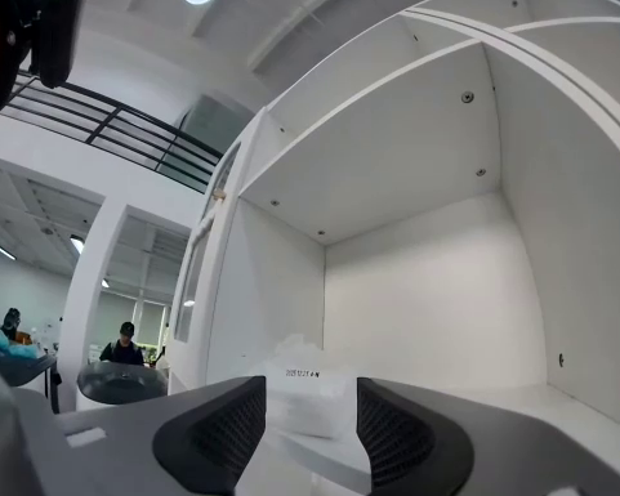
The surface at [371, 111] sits 202 mm from the camera.
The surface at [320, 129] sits 230 mm from the camera.
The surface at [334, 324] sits 387 mm from the camera.
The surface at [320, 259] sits 459 mm from the camera.
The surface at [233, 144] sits 555 mm from the camera.
